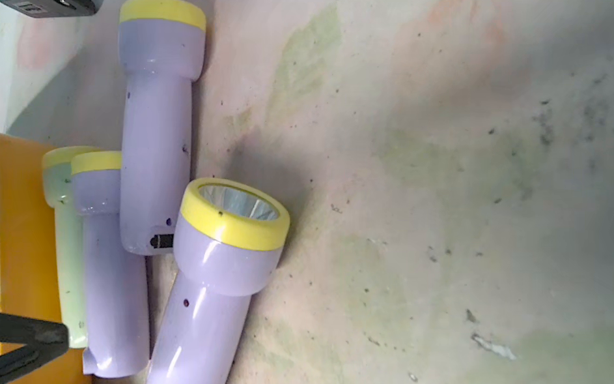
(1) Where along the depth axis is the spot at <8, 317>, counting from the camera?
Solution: Around 163 millimeters.
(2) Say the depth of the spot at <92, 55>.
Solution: 324 millimeters or so.
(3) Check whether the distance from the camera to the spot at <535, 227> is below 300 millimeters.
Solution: Yes.
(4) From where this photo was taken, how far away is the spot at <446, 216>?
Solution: It's roughly 163 millimeters from the lens.
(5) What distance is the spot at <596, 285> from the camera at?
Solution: I'd estimate 140 millimeters.
